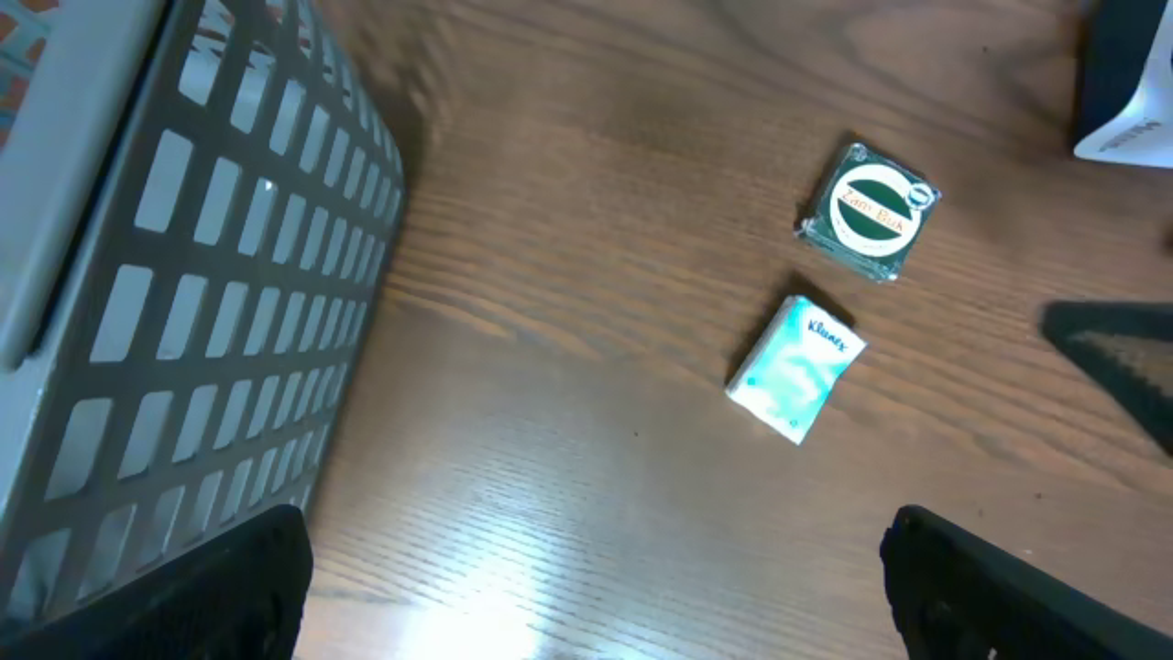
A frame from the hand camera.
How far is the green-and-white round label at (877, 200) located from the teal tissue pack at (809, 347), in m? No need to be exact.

approximately 0.10 m

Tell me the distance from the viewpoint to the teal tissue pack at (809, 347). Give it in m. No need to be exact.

approximately 0.35 m

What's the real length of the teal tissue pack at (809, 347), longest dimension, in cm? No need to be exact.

approximately 7 cm

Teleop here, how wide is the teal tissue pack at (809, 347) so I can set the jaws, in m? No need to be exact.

approximately 0.05 m

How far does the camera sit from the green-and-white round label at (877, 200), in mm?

approximately 359 mm

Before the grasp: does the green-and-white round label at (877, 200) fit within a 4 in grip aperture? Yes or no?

yes

